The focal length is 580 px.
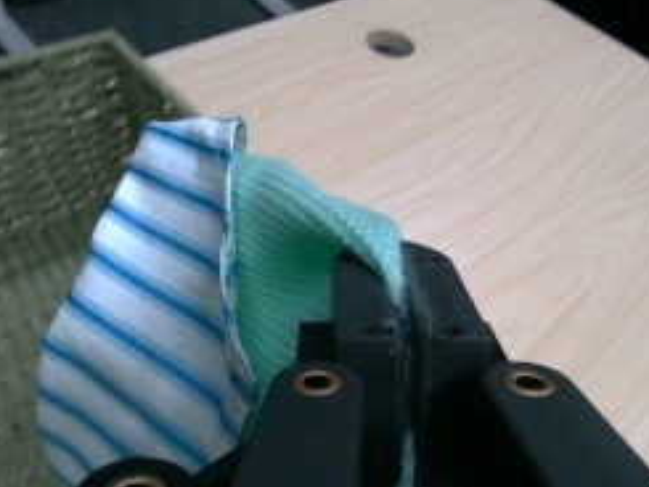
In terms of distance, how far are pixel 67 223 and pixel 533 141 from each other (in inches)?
14.92

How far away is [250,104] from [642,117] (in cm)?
37.9

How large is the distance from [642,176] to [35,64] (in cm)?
47.0

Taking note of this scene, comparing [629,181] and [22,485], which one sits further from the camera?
[629,181]

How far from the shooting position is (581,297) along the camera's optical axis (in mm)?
395

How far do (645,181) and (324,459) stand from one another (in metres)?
0.520

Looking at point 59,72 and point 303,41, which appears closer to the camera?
point 59,72

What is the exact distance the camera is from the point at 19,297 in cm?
32.6

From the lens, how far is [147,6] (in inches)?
69.42

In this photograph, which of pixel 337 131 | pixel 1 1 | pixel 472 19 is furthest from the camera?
pixel 1 1

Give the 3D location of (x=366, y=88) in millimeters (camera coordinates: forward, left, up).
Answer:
(513, -38, 138)

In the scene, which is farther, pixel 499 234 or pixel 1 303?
pixel 499 234

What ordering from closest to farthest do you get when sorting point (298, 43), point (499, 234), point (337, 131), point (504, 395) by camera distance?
1. point (504, 395)
2. point (499, 234)
3. point (337, 131)
4. point (298, 43)

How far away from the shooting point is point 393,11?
60.7cm

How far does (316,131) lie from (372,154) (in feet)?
0.162

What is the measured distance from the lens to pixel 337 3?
1.966 ft

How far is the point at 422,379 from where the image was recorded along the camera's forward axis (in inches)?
3.19

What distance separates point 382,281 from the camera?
3.68 inches

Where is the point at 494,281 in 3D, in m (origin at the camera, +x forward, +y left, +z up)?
(0.392, -0.116, -0.026)

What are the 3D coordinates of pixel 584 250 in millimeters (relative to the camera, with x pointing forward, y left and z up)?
(425, -194, -5)

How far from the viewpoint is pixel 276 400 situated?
0.067 metres

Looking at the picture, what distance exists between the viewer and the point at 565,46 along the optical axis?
61.6cm

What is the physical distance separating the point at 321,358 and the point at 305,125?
40.0 centimetres
